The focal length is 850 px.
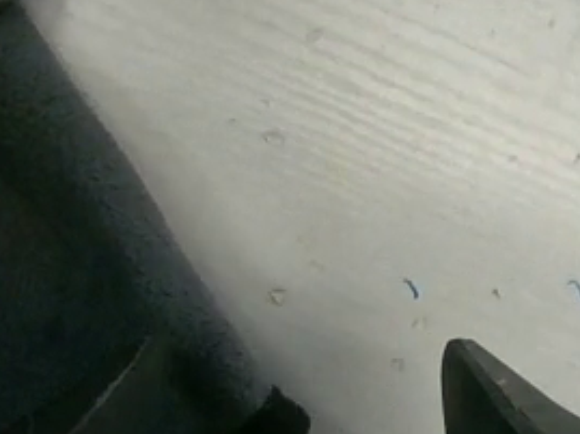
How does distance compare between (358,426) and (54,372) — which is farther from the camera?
(358,426)

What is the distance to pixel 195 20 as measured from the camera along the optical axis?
19.3cm

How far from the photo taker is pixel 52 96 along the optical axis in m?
0.176

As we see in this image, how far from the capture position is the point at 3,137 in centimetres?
17.0

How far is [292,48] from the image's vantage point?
19.3cm

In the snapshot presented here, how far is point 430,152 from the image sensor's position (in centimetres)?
19.4

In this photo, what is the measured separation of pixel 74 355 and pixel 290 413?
0.163 feet

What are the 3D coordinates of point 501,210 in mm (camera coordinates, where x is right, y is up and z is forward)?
(49, 1, 195)

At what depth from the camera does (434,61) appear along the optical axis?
19.4 cm

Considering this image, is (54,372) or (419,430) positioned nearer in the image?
(54,372)

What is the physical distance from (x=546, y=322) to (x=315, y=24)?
0.087 metres

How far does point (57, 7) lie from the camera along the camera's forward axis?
0.192m

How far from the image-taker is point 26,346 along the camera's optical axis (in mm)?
172

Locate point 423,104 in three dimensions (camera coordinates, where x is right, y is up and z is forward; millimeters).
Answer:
(31, 25, 194)

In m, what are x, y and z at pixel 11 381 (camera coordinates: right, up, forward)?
(-0.056, -0.033, 0.172)

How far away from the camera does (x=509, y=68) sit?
195 mm

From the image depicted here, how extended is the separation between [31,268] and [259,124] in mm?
59

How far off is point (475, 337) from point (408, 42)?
69 millimetres

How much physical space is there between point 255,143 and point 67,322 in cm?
5.7

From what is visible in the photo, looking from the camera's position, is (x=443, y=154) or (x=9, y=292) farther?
(x=443, y=154)

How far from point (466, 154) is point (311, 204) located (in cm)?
3.7
